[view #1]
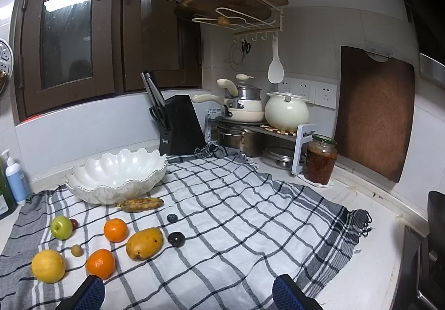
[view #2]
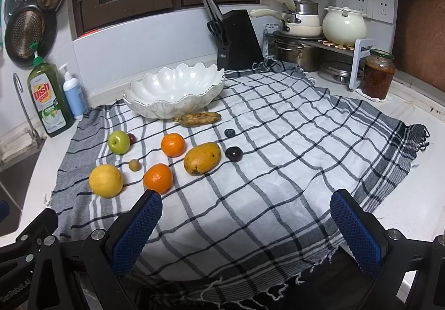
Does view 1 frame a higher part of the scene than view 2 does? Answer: yes
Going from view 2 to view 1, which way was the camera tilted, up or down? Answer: up
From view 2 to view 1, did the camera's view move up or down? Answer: up
